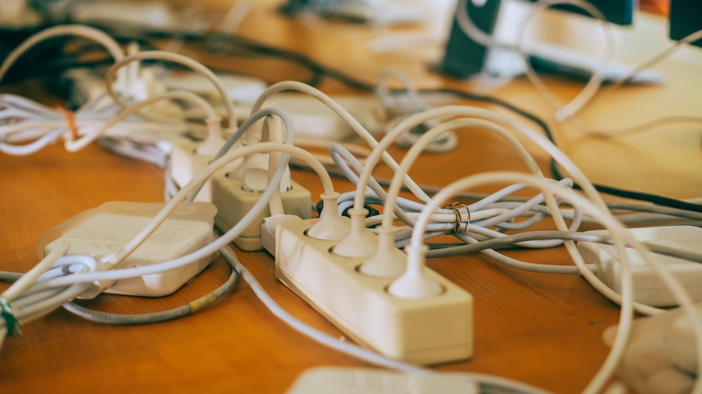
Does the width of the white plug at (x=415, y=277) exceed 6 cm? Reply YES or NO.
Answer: NO.
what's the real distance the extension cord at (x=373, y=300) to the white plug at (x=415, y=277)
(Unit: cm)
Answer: 3.3 cm.
